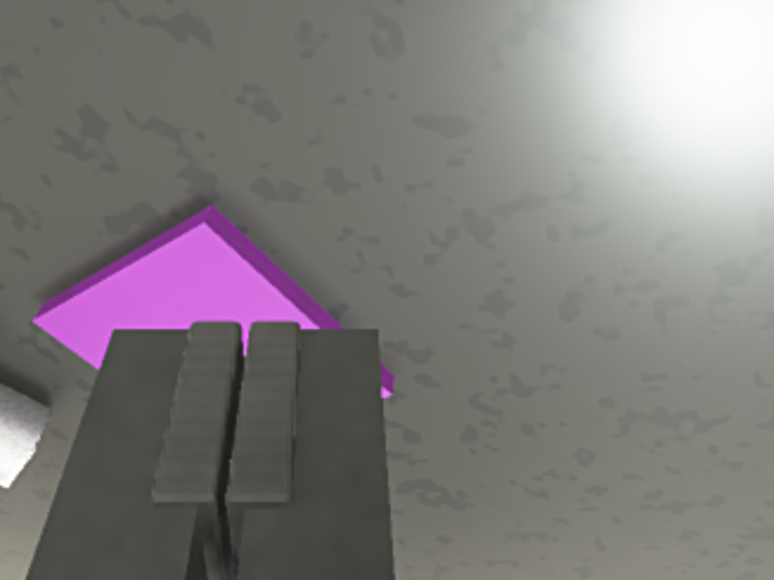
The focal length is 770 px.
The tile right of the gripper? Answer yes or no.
No.
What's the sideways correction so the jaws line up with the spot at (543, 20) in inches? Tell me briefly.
1.8 inches right or so.
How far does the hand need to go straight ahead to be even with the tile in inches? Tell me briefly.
The tile: 3.2 inches.
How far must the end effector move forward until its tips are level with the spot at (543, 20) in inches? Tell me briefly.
2.5 inches or so.
